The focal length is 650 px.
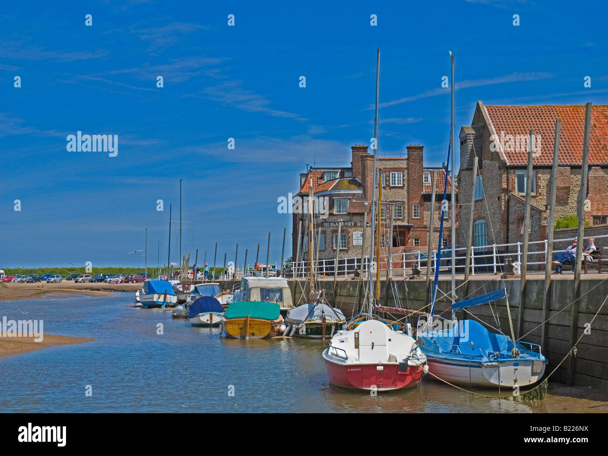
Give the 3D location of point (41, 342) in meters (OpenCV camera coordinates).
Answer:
(-12.16, 5.30, 30.15)

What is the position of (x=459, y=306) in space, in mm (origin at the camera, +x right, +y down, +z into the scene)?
(4710, 2373, 19772)

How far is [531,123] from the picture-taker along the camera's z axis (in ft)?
137

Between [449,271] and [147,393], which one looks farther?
[449,271]

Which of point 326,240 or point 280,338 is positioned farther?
point 326,240

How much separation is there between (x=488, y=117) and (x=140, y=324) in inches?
1039

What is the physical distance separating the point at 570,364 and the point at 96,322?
35.2 meters

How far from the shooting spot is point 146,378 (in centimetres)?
2123

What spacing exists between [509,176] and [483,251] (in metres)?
4.81

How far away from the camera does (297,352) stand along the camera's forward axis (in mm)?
27531

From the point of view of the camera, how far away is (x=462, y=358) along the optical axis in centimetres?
1751

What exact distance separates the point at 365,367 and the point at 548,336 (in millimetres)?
4979

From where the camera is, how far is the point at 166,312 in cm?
5655

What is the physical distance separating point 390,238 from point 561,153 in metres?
16.6

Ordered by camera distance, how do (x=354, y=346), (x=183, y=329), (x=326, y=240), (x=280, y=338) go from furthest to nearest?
(x=326, y=240) > (x=183, y=329) > (x=280, y=338) > (x=354, y=346)

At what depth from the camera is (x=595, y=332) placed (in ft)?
50.8

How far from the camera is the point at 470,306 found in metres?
19.4

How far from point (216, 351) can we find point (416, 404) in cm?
1346

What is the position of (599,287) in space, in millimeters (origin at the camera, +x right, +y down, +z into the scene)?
(7016, 1415, 15456)

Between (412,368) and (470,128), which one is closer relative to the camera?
(412,368)

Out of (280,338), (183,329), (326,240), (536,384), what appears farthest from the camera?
(326,240)

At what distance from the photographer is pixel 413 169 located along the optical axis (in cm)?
6558

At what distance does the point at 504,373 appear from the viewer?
16398 mm
